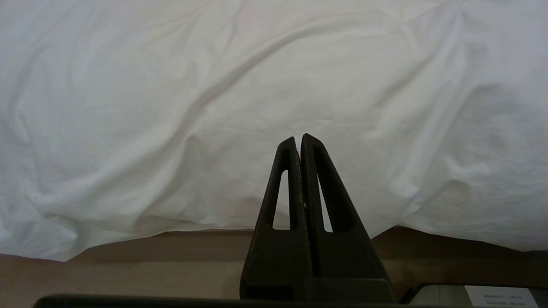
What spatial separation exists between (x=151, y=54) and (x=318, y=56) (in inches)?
6.97

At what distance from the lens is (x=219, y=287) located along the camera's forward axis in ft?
2.32

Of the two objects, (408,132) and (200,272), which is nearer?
(408,132)

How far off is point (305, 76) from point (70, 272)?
841 mm

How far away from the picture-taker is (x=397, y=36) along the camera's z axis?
29.6cm

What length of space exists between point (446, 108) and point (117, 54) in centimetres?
34.7

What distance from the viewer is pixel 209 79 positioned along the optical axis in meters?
0.28

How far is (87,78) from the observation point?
0.29 m

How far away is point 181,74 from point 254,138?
0.10m

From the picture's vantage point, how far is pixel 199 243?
68.6 centimetres

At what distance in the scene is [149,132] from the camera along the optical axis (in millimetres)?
288

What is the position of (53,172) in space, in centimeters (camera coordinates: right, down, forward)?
(-20.8, 1.3, 25.9)

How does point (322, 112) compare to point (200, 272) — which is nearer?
point (322, 112)

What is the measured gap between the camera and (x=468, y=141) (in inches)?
11.10

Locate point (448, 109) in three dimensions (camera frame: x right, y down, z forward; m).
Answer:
(0.176, -0.050, 0.282)

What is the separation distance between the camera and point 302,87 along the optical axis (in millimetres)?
296

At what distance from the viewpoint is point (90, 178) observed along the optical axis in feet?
0.89

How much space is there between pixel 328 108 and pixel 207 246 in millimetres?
537

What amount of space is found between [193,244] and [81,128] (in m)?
0.48

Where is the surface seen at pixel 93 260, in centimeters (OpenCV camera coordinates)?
(-50.3, 28.3, 76.2)

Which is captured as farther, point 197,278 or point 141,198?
point 197,278
